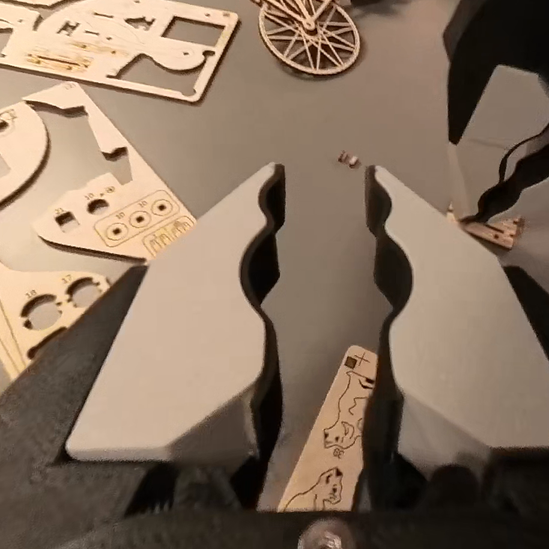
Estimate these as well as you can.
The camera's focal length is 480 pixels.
[request] From this vantage point, how far off is the spot at (240, 247)?
[reply] 4.0 inches
[request] From this vantage point, how far off is the spot at (526, 385)?
[reply] 2.8 inches
[request] From this vantage point, how far off is the spot at (16, 92)?
[reply] 10.7 inches
[request] From this vantage point, how far off is the spot at (432, 82)?
[reply] 11.4 inches
[request] From this vantage point, how far off is the spot at (470, 209)?
[reply] 8.0 inches
[request] From this vantage point, how far off is the spot at (431, 524)?
[reply] 2.1 inches
[request] The spot at (501, 385) is how far from the camera?
[reply] 2.8 inches
[request] How far are the spot at (240, 247) and the spot at (432, 82) from each other?
[reply] 9.7 inches
